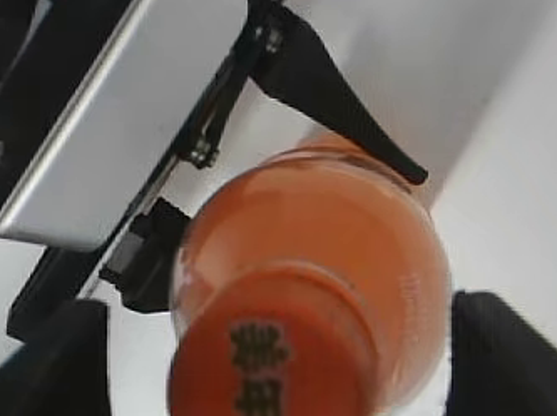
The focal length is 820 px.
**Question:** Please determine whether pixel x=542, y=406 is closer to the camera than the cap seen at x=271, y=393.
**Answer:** yep

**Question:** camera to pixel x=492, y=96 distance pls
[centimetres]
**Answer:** 33.8 centimetres

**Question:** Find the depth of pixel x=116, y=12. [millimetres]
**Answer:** 156 millimetres

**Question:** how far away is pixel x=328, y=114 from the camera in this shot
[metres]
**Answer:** 0.252 metres

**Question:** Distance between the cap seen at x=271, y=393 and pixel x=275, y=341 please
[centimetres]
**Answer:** 0.7 centimetres

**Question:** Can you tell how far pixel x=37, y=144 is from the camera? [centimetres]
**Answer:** 15.9 centimetres

